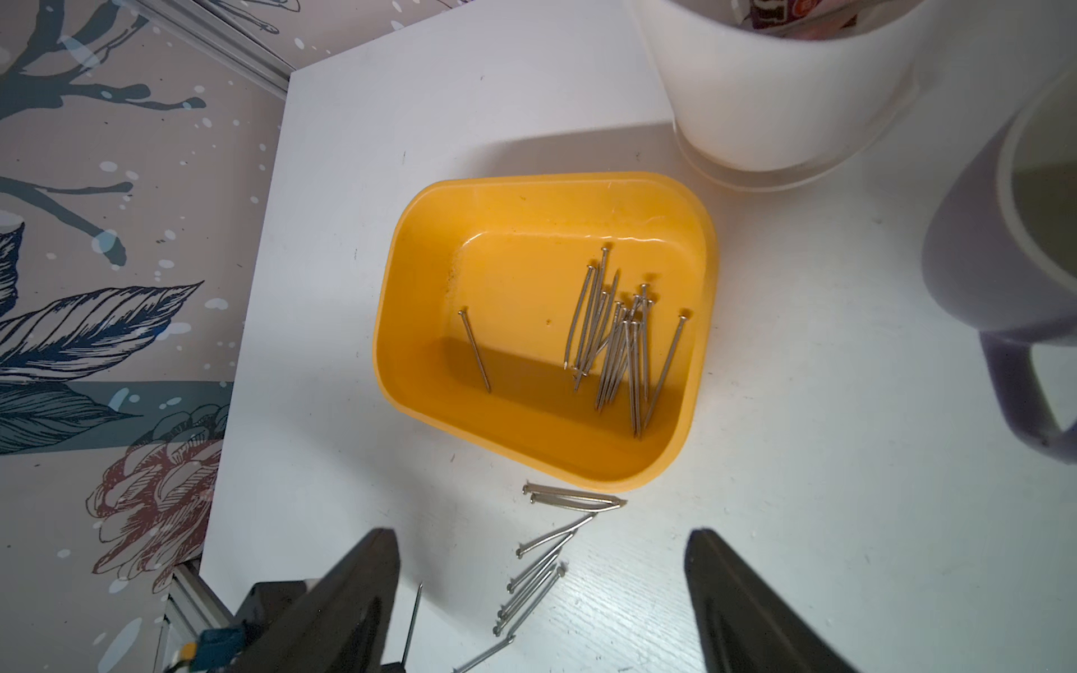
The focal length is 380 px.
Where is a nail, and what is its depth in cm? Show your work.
Location: (461, 312)
Opposite edges: (461, 309), (488, 392)
Apparent size = √((488 - 461)² + (392 - 309)²) = 87 px
Physical size ≈ 7.3 cm
Distance = focal length × physical size / apparent size = 380 × 7.3 / 87 = 31.9 cm
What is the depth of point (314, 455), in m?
0.432
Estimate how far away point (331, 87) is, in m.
0.497
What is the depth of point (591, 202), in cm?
24.4
